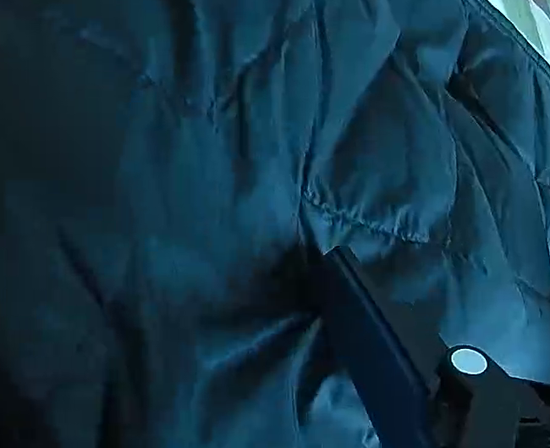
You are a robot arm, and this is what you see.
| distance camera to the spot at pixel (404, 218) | 14.2cm |
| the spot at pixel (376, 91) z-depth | 15.3cm |
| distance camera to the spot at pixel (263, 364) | 10.6cm |
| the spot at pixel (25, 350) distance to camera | 8.4cm |
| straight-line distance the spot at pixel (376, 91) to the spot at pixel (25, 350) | 11.9cm |
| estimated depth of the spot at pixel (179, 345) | 9.5cm |
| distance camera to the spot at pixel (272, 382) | 10.6cm |
